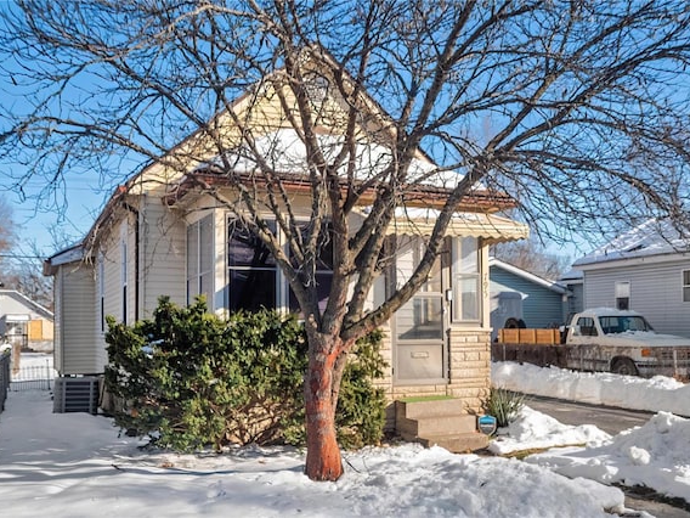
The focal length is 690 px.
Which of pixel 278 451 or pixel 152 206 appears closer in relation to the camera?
pixel 278 451

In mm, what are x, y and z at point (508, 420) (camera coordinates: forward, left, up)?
(11148, -2665, -2626)

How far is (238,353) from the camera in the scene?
840 cm

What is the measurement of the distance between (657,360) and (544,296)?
16334 millimetres

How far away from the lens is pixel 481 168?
6.73m

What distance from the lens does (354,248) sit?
7.34 m

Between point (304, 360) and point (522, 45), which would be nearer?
point (522, 45)

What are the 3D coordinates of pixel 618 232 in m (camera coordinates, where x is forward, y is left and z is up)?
(7.47, -3.01, 0.29)

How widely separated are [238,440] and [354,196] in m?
3.77

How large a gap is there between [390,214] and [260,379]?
2821 millimetres

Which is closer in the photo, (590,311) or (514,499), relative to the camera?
(514,499)

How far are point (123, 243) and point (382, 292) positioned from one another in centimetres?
578

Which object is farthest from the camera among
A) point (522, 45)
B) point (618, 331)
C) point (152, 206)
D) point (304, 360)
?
point (618, 331)

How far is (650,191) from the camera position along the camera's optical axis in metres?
7.02

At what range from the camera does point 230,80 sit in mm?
6725

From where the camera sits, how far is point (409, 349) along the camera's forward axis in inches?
429

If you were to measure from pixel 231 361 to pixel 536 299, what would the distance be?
2691 cm

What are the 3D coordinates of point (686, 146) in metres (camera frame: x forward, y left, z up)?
(7.20, -3.63, 1.19)

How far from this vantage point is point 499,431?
1102cm

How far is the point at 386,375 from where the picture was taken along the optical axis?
10.5 meters

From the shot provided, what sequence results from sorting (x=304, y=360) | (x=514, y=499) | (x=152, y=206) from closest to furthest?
(x=514, y=499) → (x=304, y=360) → (x=152, y=206)

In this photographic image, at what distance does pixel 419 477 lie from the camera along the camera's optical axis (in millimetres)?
7170

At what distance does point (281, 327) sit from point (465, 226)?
331 cm
